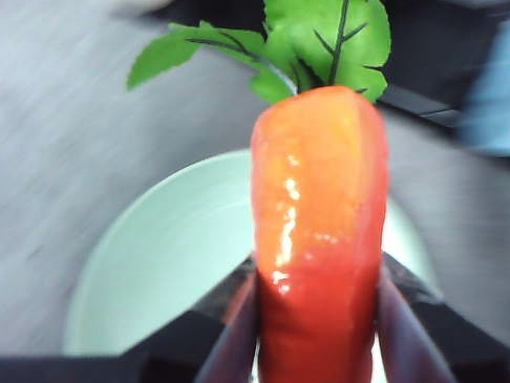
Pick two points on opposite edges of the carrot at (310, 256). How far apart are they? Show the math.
Real size ≈ 3.0 cm
Edges: (256, 258), (380, 255)
Apparent size = √((380 − 256)² + (258 − 255)²) = 124 px
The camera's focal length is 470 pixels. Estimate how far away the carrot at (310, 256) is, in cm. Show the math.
Distance from the camera = focal length × real size / apparent size = 470 × 3.0 / 124 = 11.4 cm
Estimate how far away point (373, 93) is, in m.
0.13
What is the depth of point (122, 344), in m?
0.28
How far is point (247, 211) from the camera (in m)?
0.31
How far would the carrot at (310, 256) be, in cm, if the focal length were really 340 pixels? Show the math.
Distance from the camera = focal length × real size / apparent size = 340 × 3.0 / 124 = 8.2 cm
